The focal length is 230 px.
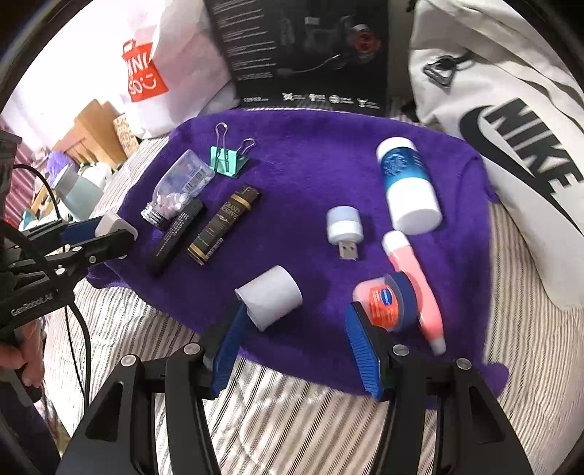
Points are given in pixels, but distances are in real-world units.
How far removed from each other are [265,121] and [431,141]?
16.8 centimetres

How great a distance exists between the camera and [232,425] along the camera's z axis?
119 mm

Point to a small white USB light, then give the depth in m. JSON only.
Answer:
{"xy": [345, 228], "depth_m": 0.142}

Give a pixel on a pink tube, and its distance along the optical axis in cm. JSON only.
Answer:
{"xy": [416, 285], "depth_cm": 12.6}

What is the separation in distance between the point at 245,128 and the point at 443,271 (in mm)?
239

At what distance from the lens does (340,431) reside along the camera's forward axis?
0.108 m

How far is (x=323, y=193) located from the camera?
0.183 m

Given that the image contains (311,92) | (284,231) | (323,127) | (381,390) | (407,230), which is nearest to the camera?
(381,390)

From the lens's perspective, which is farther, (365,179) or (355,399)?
(365,179)

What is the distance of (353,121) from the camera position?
18.1 cm

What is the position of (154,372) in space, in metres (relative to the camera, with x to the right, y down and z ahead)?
(-0.053, 0.046, 0.062)

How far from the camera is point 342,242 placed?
0.479 ft

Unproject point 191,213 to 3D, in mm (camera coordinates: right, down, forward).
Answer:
(-96, -32, 189)

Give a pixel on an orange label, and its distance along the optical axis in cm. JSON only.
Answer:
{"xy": [383, 303], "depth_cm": 11.9}

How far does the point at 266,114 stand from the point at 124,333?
10.65 inches

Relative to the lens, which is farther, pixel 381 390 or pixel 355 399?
pixel 355 399

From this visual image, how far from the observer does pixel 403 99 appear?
23.7cm

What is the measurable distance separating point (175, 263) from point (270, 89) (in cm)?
24.7

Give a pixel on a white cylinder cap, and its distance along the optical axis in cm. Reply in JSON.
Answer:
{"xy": [272, 296], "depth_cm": 12.7}

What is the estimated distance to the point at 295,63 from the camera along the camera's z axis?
0.199 m

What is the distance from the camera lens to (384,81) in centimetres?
18.4
